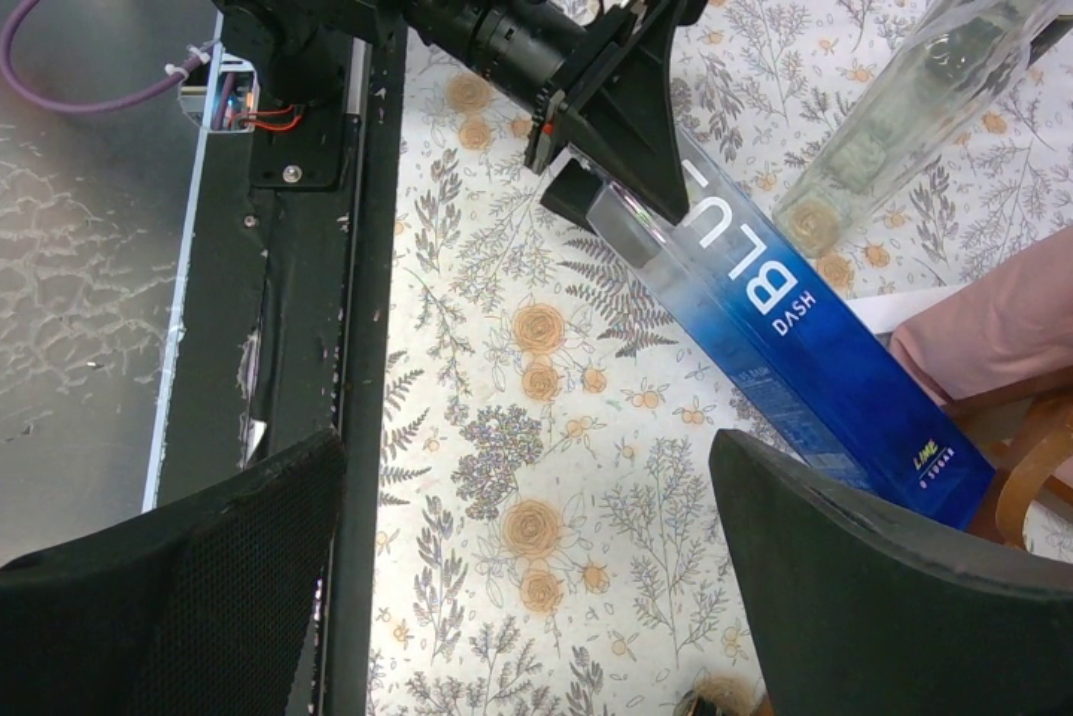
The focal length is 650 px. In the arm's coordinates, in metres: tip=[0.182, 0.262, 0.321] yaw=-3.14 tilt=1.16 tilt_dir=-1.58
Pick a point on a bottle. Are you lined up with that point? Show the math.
Bottle: at (976, 33)
Spot straight below the gripper: (523, 517)
Error right in the image ≈ 0.247 m
Error up in the image ≈ 0.248 m
Image right, in the arm's axes = (cos(yaw), sin(yaw)) = (cos(-3.14), sin(-3.14)) = (-1.000, -0.002)
Image up, in the arm's axes = (-sin(yaw), cos(yaw)) = (0.002, -1.000)
Move = error right × image right + error up × image up = 0.247 × (-1.000, -0.002) + 0.248 × (0.002, -1.000) = (-0.247, -0.248) m
Goal = tip + move = (0.182, 0.262) + (-0.247, -0.248) = (-0.065, 0.014) m
Distance to move = √((-0.247)² + (-0.248)²) = 0.350 m
Lined up (within 0.02 m)? 0.350 ≥ 0.02, so no
